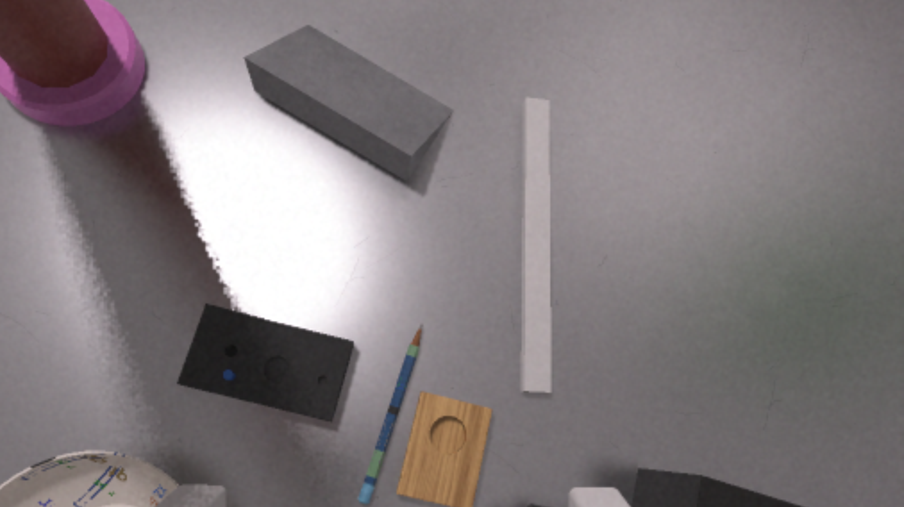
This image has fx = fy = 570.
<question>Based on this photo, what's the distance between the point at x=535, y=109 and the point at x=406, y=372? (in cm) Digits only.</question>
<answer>21</answer>
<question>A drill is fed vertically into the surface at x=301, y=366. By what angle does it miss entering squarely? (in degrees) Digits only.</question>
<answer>0</answer>
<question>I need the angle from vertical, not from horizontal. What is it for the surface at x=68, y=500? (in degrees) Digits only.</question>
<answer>46</answer>
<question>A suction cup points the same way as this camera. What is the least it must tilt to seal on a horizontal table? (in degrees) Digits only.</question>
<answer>20</answer>
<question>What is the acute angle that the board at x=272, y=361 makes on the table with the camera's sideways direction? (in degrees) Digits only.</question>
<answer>13</answer>
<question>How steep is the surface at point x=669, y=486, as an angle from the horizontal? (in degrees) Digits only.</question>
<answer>90</answer>
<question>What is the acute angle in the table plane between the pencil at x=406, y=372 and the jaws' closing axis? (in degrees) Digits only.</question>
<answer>73</answer>
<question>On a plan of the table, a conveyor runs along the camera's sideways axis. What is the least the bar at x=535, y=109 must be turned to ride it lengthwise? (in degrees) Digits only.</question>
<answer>88</answer>
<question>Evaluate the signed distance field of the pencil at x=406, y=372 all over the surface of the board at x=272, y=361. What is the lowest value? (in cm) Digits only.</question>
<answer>3</answer>
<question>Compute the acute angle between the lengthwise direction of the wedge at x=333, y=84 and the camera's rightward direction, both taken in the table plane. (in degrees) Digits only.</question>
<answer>30</answer>
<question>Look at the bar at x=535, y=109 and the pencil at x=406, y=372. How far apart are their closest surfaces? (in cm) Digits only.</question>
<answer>7</answer>
